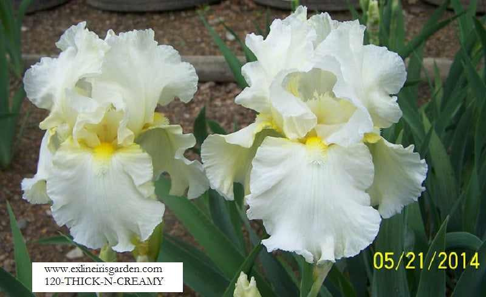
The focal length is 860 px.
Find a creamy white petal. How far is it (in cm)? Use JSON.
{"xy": [313, 198], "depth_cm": 48.1}
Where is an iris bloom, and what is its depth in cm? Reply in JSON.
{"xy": [318, 139], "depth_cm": 50.7}
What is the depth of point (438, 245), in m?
0.564
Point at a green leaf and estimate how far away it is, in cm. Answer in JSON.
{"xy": [442, 177], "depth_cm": 74.9}
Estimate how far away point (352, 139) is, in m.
0.487
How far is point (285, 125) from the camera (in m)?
0.508
